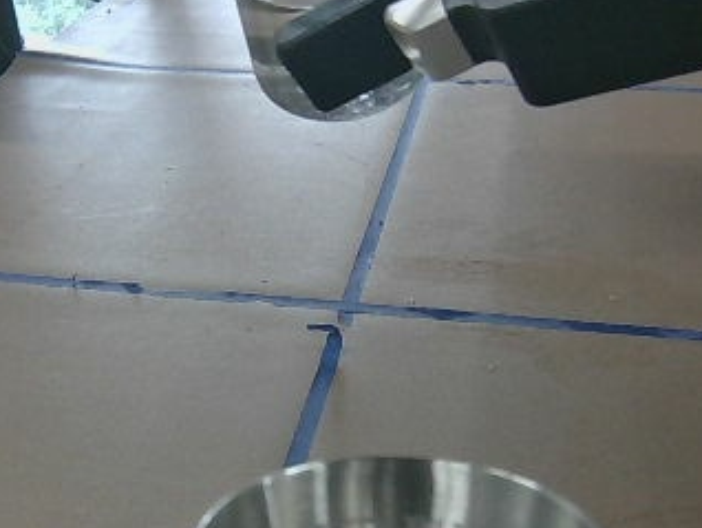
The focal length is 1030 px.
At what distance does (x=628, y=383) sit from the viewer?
543mm

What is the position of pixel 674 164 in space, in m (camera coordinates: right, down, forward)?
(0.241, -0.073, 0.784)

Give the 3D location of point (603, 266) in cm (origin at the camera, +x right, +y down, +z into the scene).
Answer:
(15.8, 0.2, 65.2)

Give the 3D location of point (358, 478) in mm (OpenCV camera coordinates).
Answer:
(2, 50, 235)

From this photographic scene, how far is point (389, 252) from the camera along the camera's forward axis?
670 mm

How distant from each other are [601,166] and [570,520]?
0.60 m

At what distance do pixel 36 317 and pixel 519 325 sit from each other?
28.5 cm

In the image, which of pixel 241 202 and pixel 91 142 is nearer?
pixel 241 202

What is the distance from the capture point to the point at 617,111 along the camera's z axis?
0.88 m

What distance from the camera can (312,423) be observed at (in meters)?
0.52

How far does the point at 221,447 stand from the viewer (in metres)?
0.50

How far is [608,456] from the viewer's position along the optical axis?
49.1 cm

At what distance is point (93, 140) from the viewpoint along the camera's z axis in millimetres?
846

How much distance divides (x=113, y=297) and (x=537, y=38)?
18.31 inches

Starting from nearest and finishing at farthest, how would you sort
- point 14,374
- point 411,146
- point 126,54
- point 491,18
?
point 491,18 < point 14,374 < point 411,146 < point 126,54

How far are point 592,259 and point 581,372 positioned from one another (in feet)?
0.42

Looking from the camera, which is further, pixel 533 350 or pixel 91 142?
pixel 91 142

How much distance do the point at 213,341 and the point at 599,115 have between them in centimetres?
43.8

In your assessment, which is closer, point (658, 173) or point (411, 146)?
point (658, 173)

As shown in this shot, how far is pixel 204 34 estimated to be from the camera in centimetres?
109.7

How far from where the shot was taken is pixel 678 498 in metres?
0.47

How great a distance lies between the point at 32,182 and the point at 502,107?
15.56 inches

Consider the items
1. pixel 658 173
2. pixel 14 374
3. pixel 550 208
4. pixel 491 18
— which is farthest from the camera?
pixel 658 173
